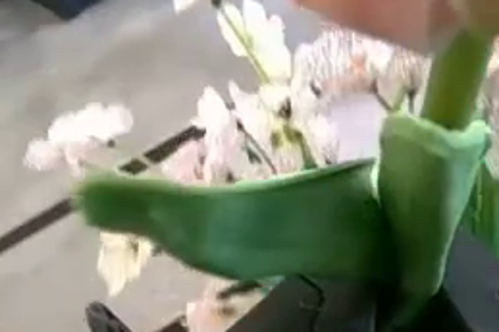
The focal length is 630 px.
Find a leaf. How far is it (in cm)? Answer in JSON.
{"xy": [297, 224], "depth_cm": 7.5}
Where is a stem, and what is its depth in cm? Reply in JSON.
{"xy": [461, 62], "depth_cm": 7.2}
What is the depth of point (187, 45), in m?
2.415
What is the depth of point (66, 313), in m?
1.634
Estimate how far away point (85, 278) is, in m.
1.698
